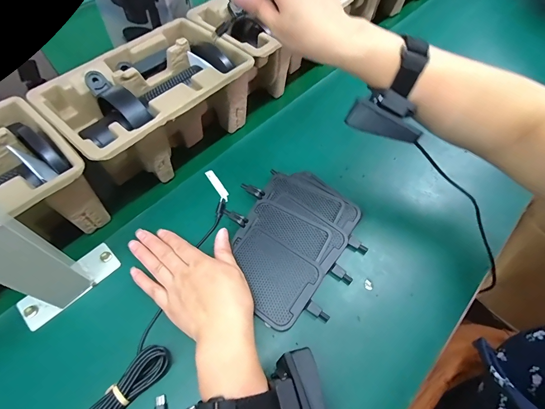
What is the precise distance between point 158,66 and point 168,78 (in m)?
0.021

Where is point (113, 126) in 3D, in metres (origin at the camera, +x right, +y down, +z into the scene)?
(-0.165, -0.080, 0.318)

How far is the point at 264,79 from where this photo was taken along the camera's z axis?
0.479 m

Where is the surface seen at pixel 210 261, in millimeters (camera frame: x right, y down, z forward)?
(-63, 58, 312)

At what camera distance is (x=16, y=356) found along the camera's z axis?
317mm

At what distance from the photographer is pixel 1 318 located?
0.330m

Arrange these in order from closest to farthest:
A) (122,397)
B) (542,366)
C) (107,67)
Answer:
1. (542,366)
2. (122,397)
3. (107,67)

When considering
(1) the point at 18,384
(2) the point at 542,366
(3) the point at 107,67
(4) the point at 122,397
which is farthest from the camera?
(3) the point at 107,67

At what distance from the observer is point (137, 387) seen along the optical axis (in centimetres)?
27.5

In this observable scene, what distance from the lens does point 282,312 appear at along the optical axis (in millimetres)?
314

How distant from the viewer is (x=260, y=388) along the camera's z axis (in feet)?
0.791

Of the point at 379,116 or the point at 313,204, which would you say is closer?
the point at 379,116

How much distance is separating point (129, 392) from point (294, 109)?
0.392 m

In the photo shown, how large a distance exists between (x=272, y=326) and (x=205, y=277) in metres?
0.084

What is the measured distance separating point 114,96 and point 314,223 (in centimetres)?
26.6

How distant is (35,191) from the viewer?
0.906ft

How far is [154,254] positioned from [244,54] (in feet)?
0.881

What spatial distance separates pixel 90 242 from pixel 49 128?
5.26 inches

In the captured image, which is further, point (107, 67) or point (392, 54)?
point (107, 67)

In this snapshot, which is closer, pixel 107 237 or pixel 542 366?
pixel 542 366

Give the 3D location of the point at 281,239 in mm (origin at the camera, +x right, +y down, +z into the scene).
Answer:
(10, 40, 349)

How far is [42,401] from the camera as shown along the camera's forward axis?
29.8cm

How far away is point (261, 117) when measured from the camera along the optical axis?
50.4 centimetres
